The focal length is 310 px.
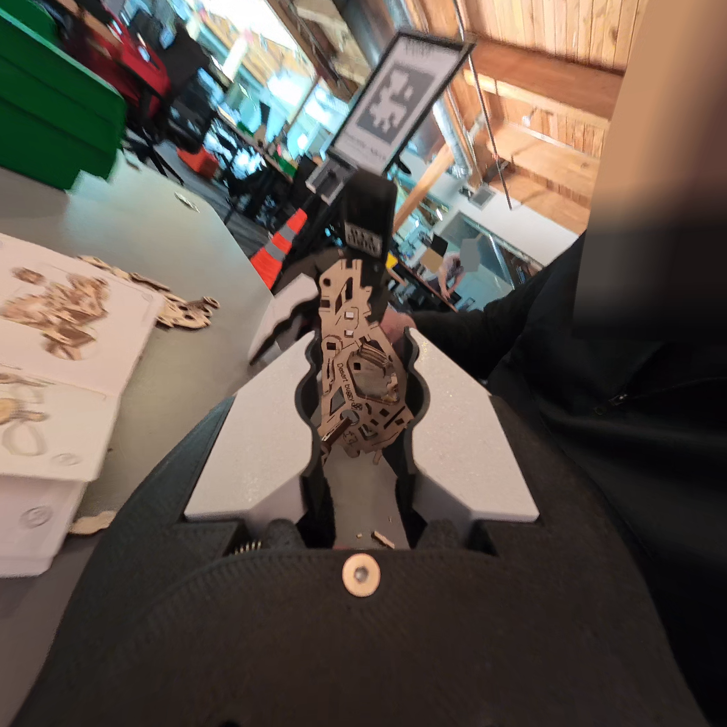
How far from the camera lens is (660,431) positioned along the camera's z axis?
0.238 m

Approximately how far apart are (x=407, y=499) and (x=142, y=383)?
0.751 feet

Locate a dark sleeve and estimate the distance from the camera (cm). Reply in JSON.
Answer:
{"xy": [492, 334], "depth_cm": 45.0}

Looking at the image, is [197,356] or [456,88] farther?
[456,88]

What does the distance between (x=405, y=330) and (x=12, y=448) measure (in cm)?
14.2

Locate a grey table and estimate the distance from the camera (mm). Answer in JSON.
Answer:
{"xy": [166, 221], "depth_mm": 390}

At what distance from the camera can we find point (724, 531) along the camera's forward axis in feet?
0.655

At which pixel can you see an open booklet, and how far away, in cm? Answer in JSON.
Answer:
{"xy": [70, 326], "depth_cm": 16.9}

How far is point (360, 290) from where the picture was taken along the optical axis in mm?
121

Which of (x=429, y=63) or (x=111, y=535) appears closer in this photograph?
(x=111, y=535)

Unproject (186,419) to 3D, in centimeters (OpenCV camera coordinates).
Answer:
(-10.8, 3.4, 18.6)

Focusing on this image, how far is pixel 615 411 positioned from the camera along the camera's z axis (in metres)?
0.267

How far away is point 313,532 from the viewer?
7.18 inches

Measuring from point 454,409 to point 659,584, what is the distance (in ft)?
0.866

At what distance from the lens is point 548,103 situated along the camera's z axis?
3.330 m

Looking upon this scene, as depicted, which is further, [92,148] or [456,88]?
[456,88]

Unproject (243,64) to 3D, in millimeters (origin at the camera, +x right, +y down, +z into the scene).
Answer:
(-1882, -4689, 4790)

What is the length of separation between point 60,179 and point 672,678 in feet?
1.446

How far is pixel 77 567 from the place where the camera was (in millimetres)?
109

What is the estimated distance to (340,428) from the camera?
145mm
